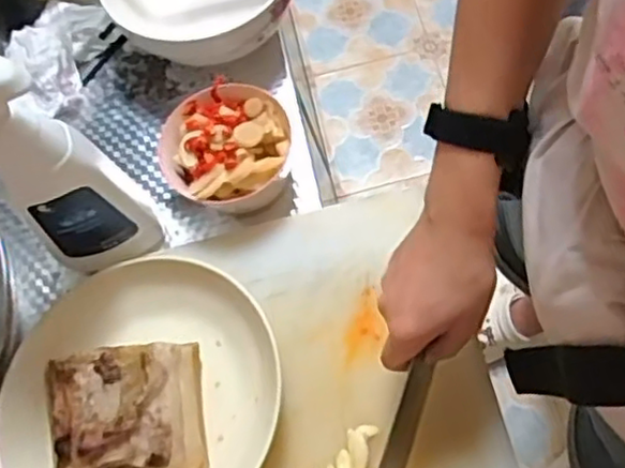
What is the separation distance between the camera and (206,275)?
595 millimetres

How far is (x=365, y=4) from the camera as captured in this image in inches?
64.52

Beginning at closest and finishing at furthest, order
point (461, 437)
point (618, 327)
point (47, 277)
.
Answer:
point (618, 327), point (461, 437), point (47, 277)

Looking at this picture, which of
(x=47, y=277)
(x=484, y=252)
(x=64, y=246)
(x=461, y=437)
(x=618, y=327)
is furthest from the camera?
(x=47, y=277)

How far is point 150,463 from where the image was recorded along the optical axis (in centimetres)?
51.6

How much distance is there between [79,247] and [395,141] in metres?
0.989

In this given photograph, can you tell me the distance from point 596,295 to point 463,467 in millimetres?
216

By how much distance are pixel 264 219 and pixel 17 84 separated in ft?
0.822

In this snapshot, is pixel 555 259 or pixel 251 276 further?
pixel 251 276

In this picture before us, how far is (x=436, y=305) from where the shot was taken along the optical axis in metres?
0.437

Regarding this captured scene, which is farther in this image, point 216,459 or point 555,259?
point 216,459

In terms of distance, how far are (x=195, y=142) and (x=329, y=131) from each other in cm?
95.5

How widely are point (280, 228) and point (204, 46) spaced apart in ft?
0.586

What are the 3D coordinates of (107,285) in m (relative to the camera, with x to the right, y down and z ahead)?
(-0.158, 0.037, 0.593)

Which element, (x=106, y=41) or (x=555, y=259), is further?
(x=106, y=41)

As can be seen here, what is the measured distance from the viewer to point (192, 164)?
602 mm

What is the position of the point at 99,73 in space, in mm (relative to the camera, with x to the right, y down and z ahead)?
(-212, -165, 729)

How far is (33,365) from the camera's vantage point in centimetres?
57.7

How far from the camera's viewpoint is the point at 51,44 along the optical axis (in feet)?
2.291

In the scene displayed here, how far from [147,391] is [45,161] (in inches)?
6.89

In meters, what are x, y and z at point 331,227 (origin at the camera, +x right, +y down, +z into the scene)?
(0.018, -0.007, 0.605)

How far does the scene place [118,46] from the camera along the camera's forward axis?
2.399 feet

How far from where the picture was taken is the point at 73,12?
0.712 m
